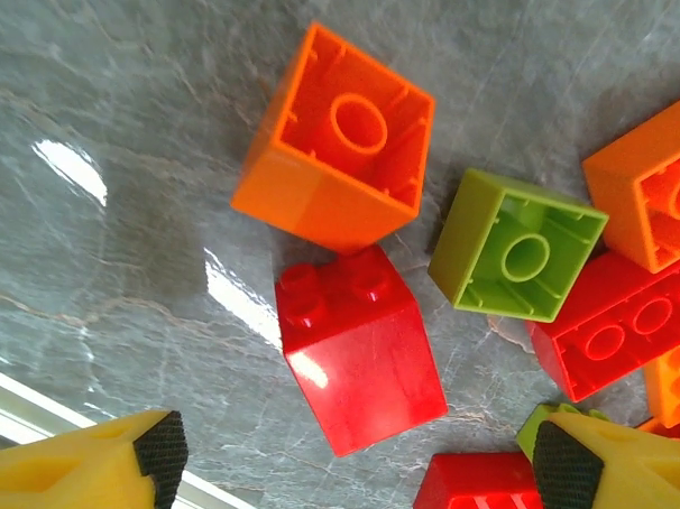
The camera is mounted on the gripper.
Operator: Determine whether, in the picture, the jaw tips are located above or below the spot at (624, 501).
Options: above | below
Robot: above
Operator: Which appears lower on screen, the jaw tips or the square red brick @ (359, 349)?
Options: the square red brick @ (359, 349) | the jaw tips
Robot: the jaw tips
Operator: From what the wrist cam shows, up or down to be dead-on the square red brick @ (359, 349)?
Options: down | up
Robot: up
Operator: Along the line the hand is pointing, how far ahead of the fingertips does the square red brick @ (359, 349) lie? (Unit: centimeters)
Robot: 1.2cm.
